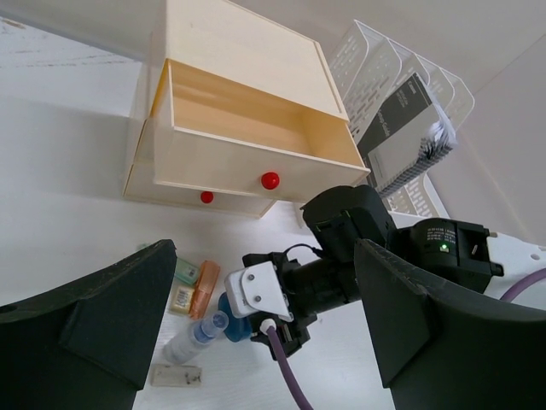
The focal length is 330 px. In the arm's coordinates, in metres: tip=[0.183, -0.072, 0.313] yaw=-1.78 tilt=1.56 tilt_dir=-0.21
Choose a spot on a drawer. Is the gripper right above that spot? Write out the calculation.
Drawer: at (141, 188)
Going straight down, the gripper lands at: (134, 380)
Offset right in the picture ~ -0.055 m (as if seen from straight overhead; perspective puts the point's pixel right of the landing spot)
Offset up in the picture ~ 0.230 m
Picture right, in the arm's axes = (cos(yaw), sin(yaw)) = (cos(-1.78), sin(-1.78)) = (-0.208, -0.978)
Picture up, in the arm's axes = (-sin(yaw), cos(yaw)) = (0.978, -0.208)
Move = offset right * picture right + offset up * picture up = -0.055 * (-0.208, -0.978) + 0.230 * (0.978, -0.208) = (0.236, 0.006) m
New position = tip + move = (0.183, -0.072) + (0.236, 0.006) = (0.419, -0.066) m
Distance to move = sqrt(0.236**2 + 0.006**2) = 0.236 m
Lined up (within 0.02 m)? 0.236 >= 0.02, so no
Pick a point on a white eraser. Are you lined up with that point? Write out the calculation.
White eraser: at (165, 375)
Going straight down, the gripper lands at: (134, 380)
Offset right in the picture ~ 0.031 m
Offset up in the picture ~ 0.007 m
Picture right, in the arm's axes = (cos(yaw), sin(yaw)) = (cos(-1.78), sin(-1.78)) = (-0.208, -0.978)
Picture up, in the arm's axes = (-sin(yaw), cos(yaw)) = (0.978, -0.208)
Move = offset right * picture right + offset up * picture up = 0.031 * (-0.208, -0.978) + 0.007 * (0.978, -0.208) = (0.000, -0.032) m
New position = tip + move = (0.183, -0.072) + (0.000, -0.032) = (0.183, -0.104) m
Distance to move = sqrt(0.000**2 + (-0.032)**2) = 0.032 m
Lined up (within 0.02 m)? 0.032 >= 0.02, so no
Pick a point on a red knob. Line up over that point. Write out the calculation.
Red knob: at (270, 178)
Going straight down, the gripper lands at: (134, 380)
Offset right in the picture ~ 0.058 m
Offset up in the picture ~ 0.155 m
Picture right, in the arm's axes = (cos(yaw), sin(yaw)) = (cos(-1.78), sin(-1.78)) = (-0.208, -0.978)
Picture up, in the arm's axes = (-sin(yaw), cos(yaw)) = (0.978, -0.208)
Move = offset right * picture right + offset up * picture up = 0.058 * (-0.208, -0.978) + 0.155 * (0.978, -0.208) = (0.140, -0.089) m
New position = tip + move = (0.183, -0.072) + (0.140, -0.089) = (0.323, -0.161) m
Distance to move = sqrt(0.140**2 + (-0.089)**2) = 0.166 m
Lined up before moving (within 0.02 m)? 0.166 >= 0.02, so no
